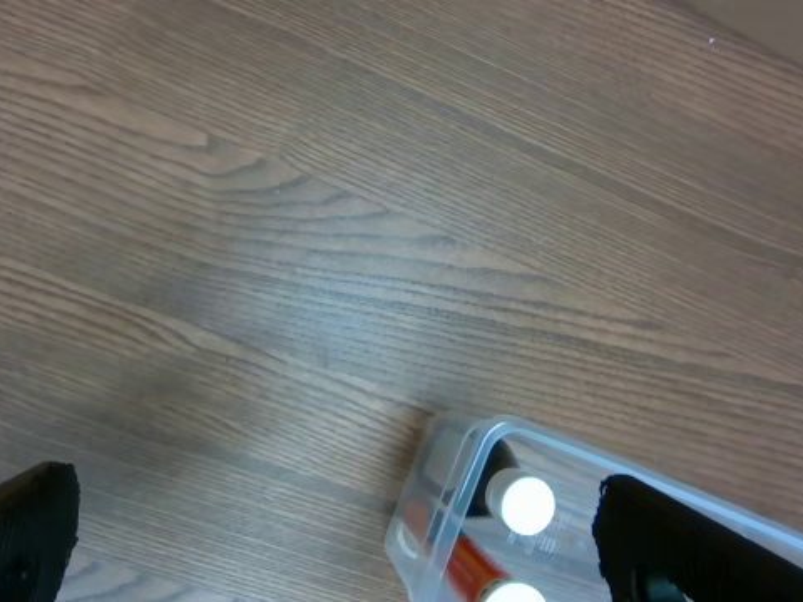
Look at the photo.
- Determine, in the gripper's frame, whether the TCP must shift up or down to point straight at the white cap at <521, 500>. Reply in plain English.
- To aim directly at the white cap at <521, 500>, the end effector must shift, in its own frame, down.
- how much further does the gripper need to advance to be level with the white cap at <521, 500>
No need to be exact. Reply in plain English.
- The remaining forward travel before the fingers are even with the white cap at <521, 500> is 5in.
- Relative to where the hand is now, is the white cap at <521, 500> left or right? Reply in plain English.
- The lateral correction needed for the white cap at <521, 500> is to the right.
